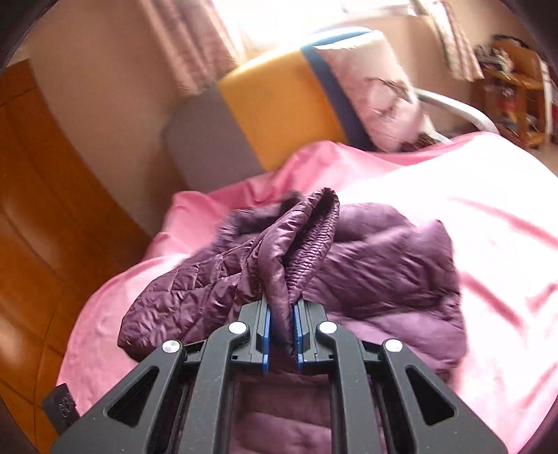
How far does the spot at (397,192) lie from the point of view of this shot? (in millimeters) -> 308mm
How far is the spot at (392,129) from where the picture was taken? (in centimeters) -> 67.1cm
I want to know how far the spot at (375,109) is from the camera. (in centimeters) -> 65.9cm
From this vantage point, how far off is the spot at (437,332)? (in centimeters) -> 14.0cm
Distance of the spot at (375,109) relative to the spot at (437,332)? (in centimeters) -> 80.1cm
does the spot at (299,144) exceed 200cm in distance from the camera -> no
